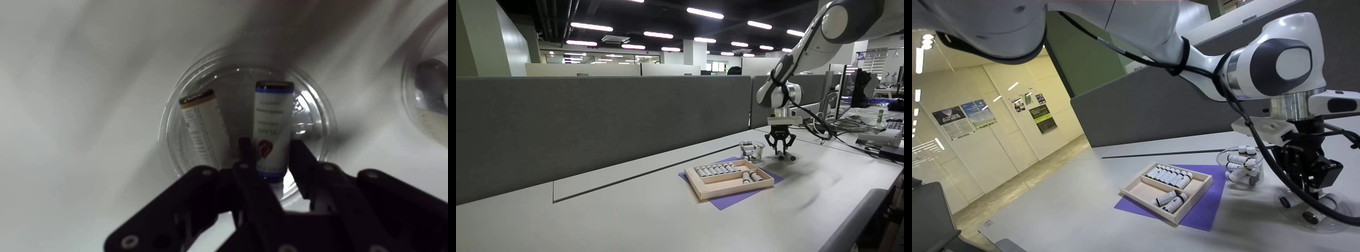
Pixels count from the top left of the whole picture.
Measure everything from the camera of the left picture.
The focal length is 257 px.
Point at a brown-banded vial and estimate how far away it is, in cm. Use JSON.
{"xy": [205, 127], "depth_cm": 16.4}
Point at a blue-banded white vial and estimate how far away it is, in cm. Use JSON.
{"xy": [273, 115], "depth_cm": 14.7}
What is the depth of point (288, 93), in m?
0.146
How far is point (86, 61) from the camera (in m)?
0.186
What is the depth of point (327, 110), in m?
0.182
